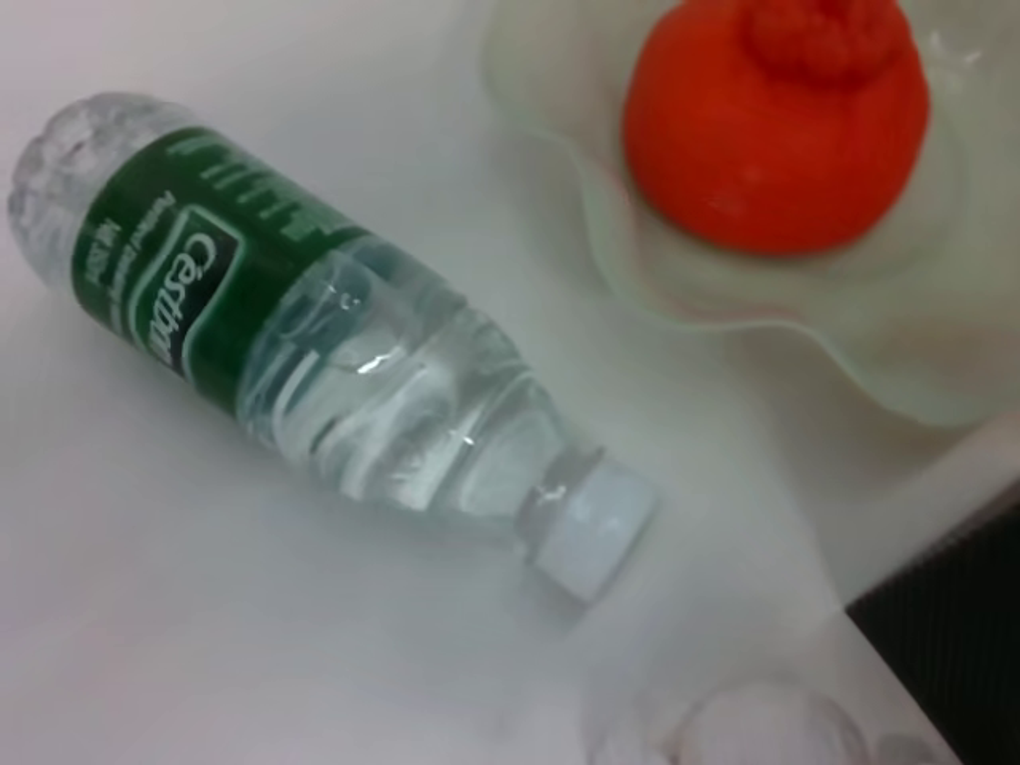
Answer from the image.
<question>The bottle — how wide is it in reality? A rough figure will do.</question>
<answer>Around 6 centimeters</answer>
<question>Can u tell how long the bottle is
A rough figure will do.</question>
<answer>Around 18 centimeters</answer>
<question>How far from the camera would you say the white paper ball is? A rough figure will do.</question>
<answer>Around 24 centimeters</answer>
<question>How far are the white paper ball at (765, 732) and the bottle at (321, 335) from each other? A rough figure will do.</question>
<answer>Around 15 centimeters</answer>
